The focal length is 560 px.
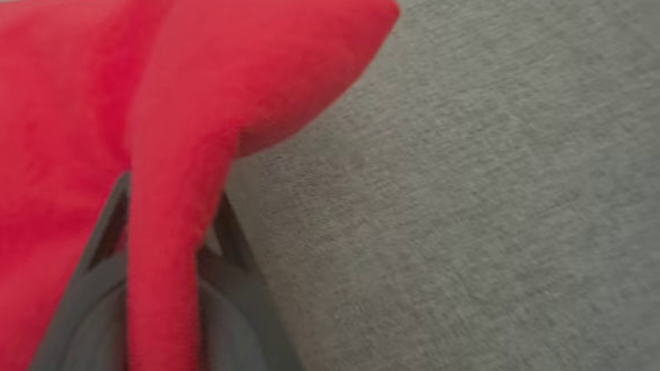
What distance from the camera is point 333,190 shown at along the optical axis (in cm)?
14.1

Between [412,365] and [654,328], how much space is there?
0.045 metres

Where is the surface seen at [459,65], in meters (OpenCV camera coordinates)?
(0.032, -0.031, 0.157)

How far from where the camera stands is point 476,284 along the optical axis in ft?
0.426

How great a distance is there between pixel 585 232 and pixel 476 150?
2.8 cm

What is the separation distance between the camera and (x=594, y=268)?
0.130 m

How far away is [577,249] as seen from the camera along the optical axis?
0.132 m

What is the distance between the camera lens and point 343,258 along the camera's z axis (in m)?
0.133

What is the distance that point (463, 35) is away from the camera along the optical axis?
0.162 m

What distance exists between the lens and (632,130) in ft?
0.473

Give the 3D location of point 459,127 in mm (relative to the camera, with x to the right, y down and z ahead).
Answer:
(30, -14, 148)

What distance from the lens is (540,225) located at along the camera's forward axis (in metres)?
0.135

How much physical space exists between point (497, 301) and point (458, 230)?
0.017 metres

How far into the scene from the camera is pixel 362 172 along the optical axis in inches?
5.65

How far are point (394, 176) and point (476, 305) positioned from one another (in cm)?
3.4

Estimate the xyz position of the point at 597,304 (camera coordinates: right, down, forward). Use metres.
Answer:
(0.051, 0.023, 0.126)
